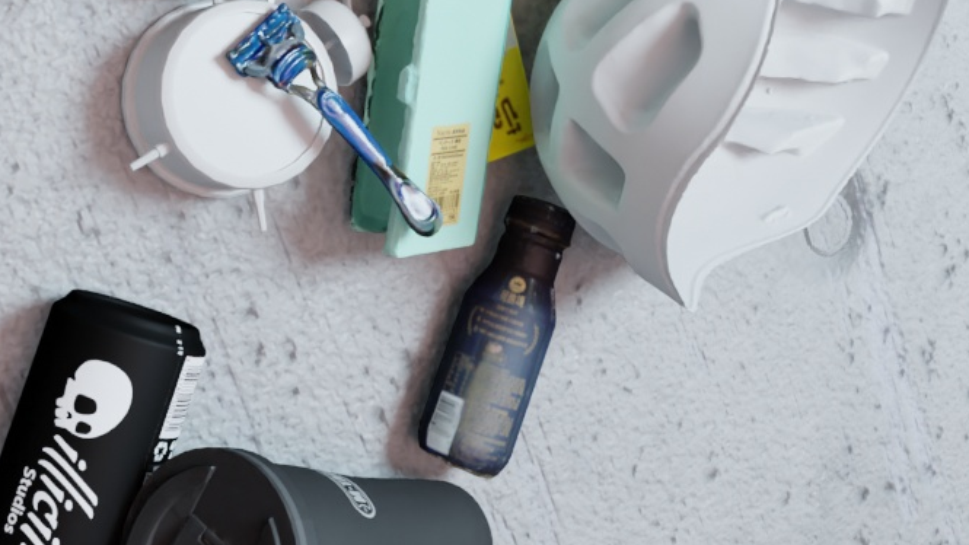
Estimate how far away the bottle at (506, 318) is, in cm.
77.4
